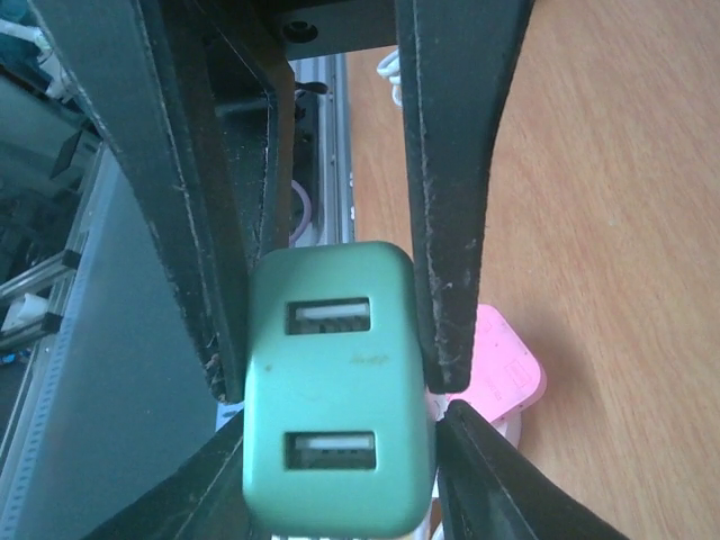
[request] What's the depth of the green plug at pixel (340, 395) in this frame? No need to be exact.
[reply] 6 centimetres
[request] Which one is deeper in the image, the point at (137, 217) or the point at (228, 115)?
[reply] the point at (137, 217)
[request] Which one is more in the foreground, the point at (669, 141) or the point at (140, 322)?
[reply] the point at (669, 141)
[request] Please compute the straight-line distance between the green plug at pixel (340, 395) and the point at (632, 61). No need to be exact.
[reply] 38 centimetres
[request] What is the direct line distance between the point at (249, 51) and the point at (615, 448)? No need to be exact.
[reply] 27 centimetres
[request] Estimate the real-world distance between the point at (140, 322) and the point at (669, 141). No need to be exact.
[reply] 58 centimetres
[request] Going by depth from the camera, is the point at (615, 448) the nearer one relative to the point at (249, 51)? Return a boolean.
[reply] false
[request] Can you tell how far the point at (632, 61) is from the camera? No need to be exact.
[reply] 33 centimetres
